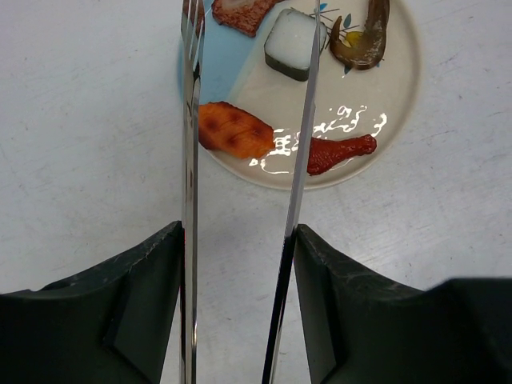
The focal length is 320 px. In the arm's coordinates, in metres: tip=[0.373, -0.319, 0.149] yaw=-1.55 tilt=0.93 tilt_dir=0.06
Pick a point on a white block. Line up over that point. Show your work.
White block: at (295, 44)
Going straight down, the gripper lands at: (253, 220)
Error right in the picture ≈ 0.035 m
Error up in the picture ≈ 0.139 m
Picture right, in the arm's axes = (cos(yaw), sin(yaw)) = (cos(-1.55), sin(-1.55)) = (0.021, -1.000)
Picture up, in the arm's axes = (-sin(yaw), cos(yaw)) = (1.000, 0.021)
Move = error right · picture right + error up · picture up = 0.035 · (0.021, -1.000) + 0.139 · (1.000, 0.021) = (0.140, -0.032) m
Goal = tip + move = (0.373, -0.319) + (0.140, -0.032) = (0.513, -0.351) m
Length of the move = √(0.140² + (-0.032)²) = 0.144 m
Lined up before moving (within 0.02 m)? 0.144 ≥ 0.02, so no
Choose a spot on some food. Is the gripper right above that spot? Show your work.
Food: at (234, 132)
Going straight down, the gripper lands at: (253, 220)
Error right in the picture ≈ -0.014 m
Error up in the picture ≈ 0.072 m
Picture right, in the arm's axes = (cos(yaw), sin(yaw)) = (cos(-1.55), sin(-1.55)) = (0.021, -1.000)
Picture up, in the arm's axes = (-sin(yaw), cos(yaw)) = (1.000, 0.021)
Move = error right · picture right + error up · picture up = -0.014 · (0.021, -1.000) + 0.072 · (1.000, 0.021) = (0.072, 0.016) m
Goal = tip + move = (0.373, -0.319) + (0.072, 0.016) = (0.445, -0.303) m
Length of the move = √(0.072² + 0.016²) = 0.074 m
Lined up (within 0.02 m)? 0.074 ≥ 0.02, so no
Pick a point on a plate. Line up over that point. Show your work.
Plate: at (400, 96)
Going straight down, the gripper lands at: (253, 220)
Error right in the picture ≈ 0.126 m
Error up in the picture ≈ 0.106 m
Picture right, in the arm's axes = (cos(yaw), sin(yaw)) = (cos(-1.55), sin(-1.55)) = (0.021, -1.000)
Picture up, in the arm's axes = (-sin(yaw), cos(yaw)) = (1.000, 0.021)
Move = error right · picture right + error up · picture up = 0.126 · (0.021, -1.000) + 0.106 · (1.000, 0.021) = (0.109, -0.124) m
Goal = tip + move = (0.373, -0.319) + (0.109, -0.124) = (0.482, -0.443) m
Length of the move = √(0.109² + (-0.124)²) = 0.165 m
Lined up before moving (within 0.02 m)? 0.165 ≥ 0.02, so no
